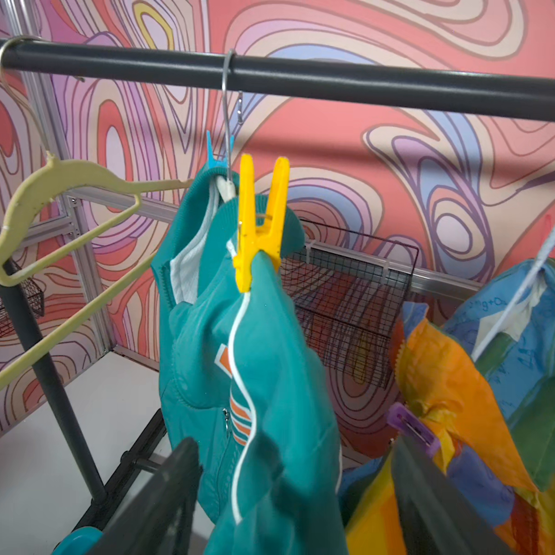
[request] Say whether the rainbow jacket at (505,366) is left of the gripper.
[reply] No.
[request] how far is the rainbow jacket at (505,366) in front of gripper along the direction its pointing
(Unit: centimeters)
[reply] 14.1 centimeters.
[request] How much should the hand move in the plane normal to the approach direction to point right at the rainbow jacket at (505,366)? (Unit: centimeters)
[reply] Right: 17.6 centimeters, down: 9.1 centimeters.
